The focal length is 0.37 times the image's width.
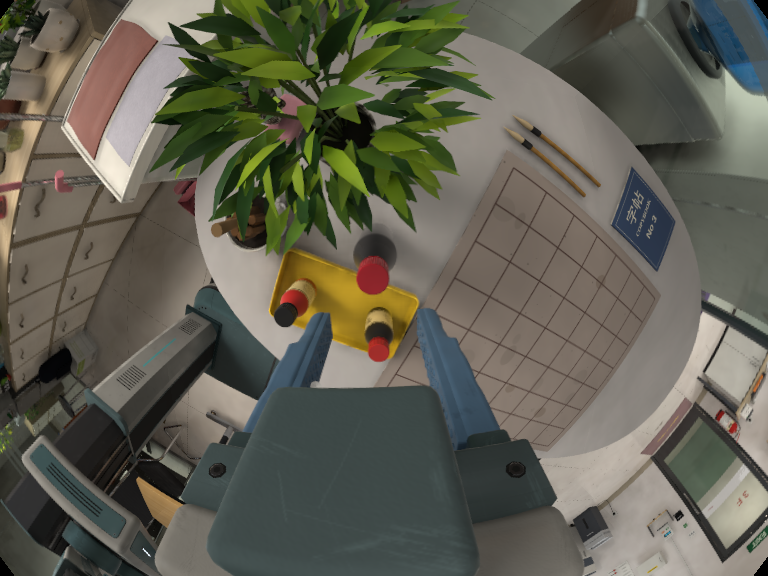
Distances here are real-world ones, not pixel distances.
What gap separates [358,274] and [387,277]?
0.080 feet

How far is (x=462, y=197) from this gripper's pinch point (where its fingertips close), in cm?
34.8

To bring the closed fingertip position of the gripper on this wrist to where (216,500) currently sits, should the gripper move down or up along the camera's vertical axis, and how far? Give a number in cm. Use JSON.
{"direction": "down", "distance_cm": 2.4}

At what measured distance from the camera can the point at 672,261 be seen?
1.549 ft

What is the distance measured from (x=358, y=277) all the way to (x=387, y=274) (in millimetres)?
24

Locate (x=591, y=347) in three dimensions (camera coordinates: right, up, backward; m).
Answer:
(0.493, -0.141, -0.535)

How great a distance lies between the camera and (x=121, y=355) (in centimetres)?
146.0

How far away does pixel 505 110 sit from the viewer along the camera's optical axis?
0.39 m

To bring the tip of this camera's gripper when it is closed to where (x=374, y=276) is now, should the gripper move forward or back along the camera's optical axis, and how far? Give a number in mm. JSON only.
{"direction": "forward", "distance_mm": 67}

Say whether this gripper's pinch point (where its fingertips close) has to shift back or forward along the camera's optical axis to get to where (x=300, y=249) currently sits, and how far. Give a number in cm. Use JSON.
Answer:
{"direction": "forward", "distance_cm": 29.7}

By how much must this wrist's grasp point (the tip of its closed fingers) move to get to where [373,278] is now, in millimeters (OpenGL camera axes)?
(-3, 29, -68)

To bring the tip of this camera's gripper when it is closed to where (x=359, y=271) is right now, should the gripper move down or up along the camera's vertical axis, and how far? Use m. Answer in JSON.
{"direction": "up", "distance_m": 0.035}

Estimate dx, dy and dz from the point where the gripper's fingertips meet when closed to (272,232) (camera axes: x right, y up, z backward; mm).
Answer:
(-71, 59, -14)

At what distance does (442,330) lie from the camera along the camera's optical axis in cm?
13.7

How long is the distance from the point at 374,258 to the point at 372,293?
1.31 inches

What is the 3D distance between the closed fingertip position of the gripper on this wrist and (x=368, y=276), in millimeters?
74

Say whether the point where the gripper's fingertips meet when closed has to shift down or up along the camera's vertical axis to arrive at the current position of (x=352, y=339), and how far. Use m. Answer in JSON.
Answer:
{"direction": "down", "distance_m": 0.074}

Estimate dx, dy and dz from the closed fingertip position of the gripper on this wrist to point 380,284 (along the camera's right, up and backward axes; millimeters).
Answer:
(3, 24, -70)

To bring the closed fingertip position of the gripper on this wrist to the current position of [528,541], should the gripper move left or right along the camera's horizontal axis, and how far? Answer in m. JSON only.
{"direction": "right", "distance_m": 0.031}

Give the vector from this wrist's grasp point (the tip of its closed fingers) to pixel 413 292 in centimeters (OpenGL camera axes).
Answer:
(5.7, 1.3, -32.3)
